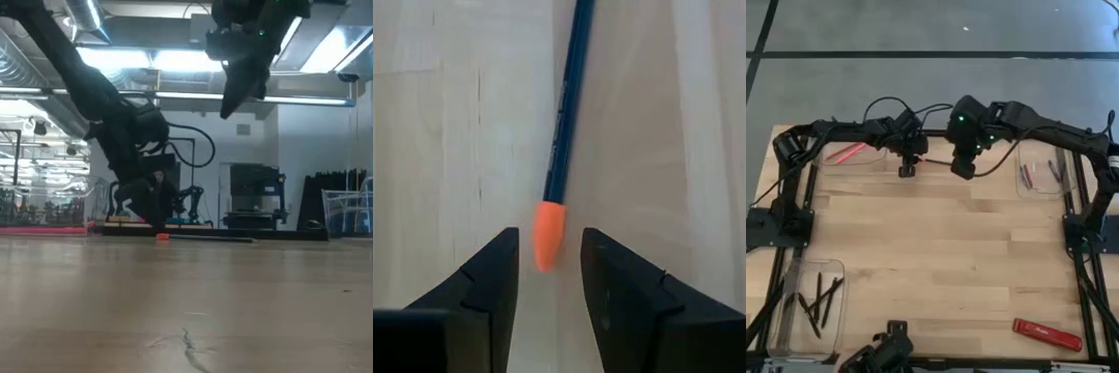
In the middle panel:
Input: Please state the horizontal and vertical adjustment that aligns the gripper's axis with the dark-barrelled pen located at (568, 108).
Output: 0.9 cm to the right; 3.8 cm up
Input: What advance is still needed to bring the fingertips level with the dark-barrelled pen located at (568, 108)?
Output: 4.1 cm
